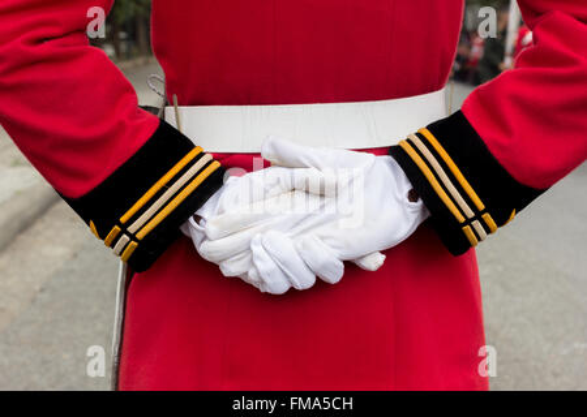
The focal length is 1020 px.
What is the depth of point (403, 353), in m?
1.155
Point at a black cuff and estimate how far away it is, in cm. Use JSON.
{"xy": [150, 197], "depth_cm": 109.3}
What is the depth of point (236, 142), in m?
1.135
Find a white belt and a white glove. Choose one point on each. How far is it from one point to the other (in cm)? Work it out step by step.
White belt: at (308, 123), depth ~ 112.9 cm
White glove: at (324, 226), depth ~ 108.7 cm
Gap across the image ~ 11.5 cm
Depth gap = 112.9 - 108.7 = 4.2 cm
Straight-line distance = sqrt(gap across the image**2 + depth gap**2) = sqrt(11.5**2 + 4.2**2) = 12.2 cm
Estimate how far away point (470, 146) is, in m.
1.100
